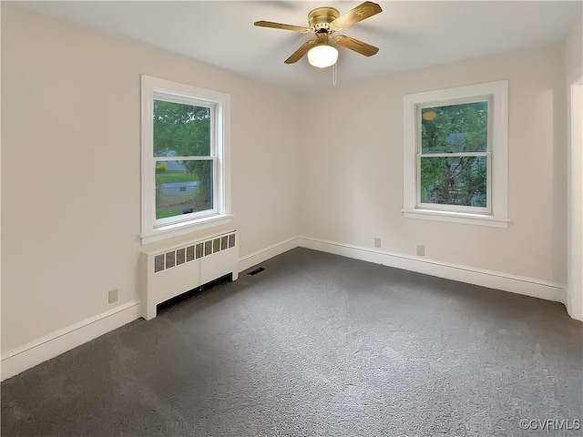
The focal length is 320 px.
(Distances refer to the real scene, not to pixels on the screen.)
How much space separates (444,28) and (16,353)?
390 cm

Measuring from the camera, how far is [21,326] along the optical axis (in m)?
2.16

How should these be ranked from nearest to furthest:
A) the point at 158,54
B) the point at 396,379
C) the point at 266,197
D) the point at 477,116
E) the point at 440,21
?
the point at 396,379 < the point at 440,21 < the point at 158,54 < the point at 477,116 < the point at 266,197

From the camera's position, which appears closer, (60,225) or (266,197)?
(60,225)

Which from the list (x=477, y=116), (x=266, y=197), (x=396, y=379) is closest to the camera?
(x=396, y=379)

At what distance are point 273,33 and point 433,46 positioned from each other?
58.7 inches

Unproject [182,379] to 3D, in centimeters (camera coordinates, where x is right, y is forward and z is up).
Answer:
(-70, 206, -104)

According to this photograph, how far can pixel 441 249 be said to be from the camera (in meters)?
3.77

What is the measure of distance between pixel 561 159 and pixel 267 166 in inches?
124

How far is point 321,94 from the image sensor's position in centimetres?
459

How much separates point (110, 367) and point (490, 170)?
12.8ft

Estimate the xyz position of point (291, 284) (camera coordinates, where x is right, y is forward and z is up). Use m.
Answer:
(0.01, 3.62, -0.75)

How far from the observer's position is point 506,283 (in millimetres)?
3359

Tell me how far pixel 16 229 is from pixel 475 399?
10.0 ft

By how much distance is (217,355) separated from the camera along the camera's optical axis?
2311mm

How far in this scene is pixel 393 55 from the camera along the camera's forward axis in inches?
125

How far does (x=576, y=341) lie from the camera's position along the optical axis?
2.39m

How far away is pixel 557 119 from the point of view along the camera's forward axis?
116 inches

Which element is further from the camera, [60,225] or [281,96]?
[281,96]

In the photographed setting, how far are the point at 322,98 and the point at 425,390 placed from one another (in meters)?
3.84

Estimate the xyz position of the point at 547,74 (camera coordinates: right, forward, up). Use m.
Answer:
(2.37, 2.96, 1.34)

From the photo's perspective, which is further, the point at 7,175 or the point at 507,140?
the point at 507,140

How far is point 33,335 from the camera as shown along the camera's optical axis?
7.30 ft
